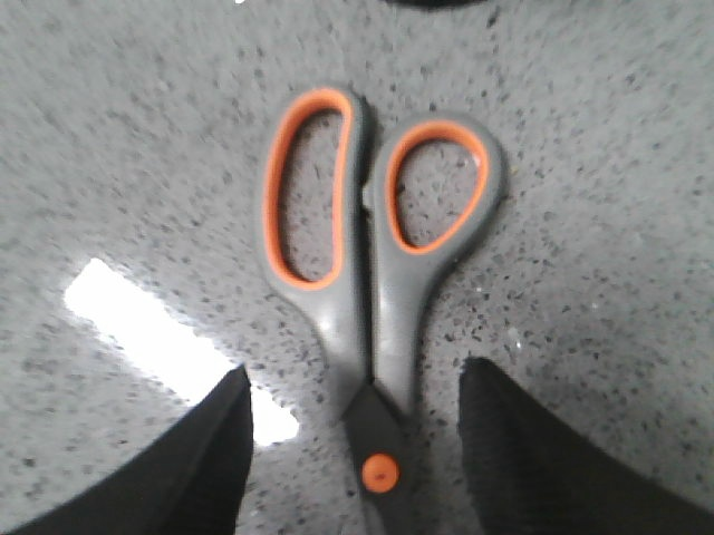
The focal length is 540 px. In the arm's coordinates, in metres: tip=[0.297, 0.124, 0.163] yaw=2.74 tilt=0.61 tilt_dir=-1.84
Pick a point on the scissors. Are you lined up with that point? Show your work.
Scissors: pixel (374, 280)
Going straight down, the gripper lands at: (377, 401)
Offset right in the image ≈ 0.000 m
Offset up in the image ≈ 0.035 m
Image right, in the arm's axes = (cos(yaw), sin(yaw)) = (cos(2.74), sin(2.74)) = (-0.920, 0.391)
Image up, in the arm's axes = (-sin(yaw), cos(yaw)) = (-0.391, -0.920)
Move = offset right × image right + offset up × image up = 0.000 × (-0.920, 0.391) + 0.035 × (-0.391, -0.920) = (-0.014, -0.032) m
New position = tip + move = (0.297, 0.124) + (-0.014, -0.032) = (0.283, 0.092) m
Length of the move = √((-0.014)² + (-0.032)²) = 0.035 m
Lined up (within 0.02 m)? 0.035 ≥ 0.02, so no
